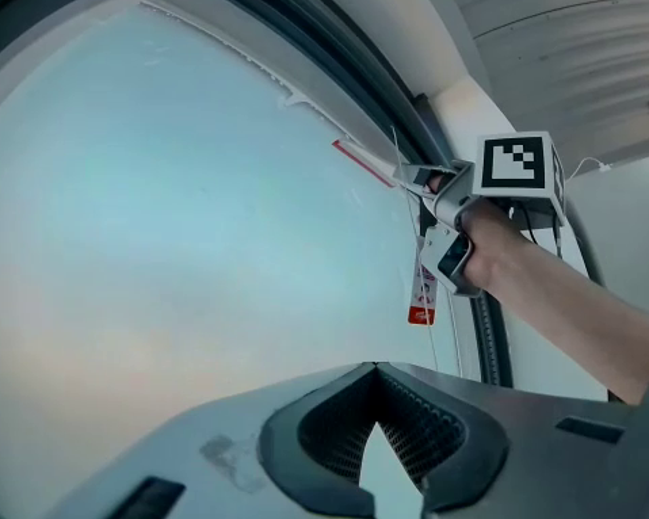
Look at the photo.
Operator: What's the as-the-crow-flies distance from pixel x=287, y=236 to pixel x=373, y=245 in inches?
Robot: 5.3
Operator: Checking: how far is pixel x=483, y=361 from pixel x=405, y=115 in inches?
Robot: 20.8
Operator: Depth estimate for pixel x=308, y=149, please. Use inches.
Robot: 9.7
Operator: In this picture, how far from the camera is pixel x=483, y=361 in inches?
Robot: 13.8
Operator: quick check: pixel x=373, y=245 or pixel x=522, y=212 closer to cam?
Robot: pixel x=522, y=212
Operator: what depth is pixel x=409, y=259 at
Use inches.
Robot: 13.7
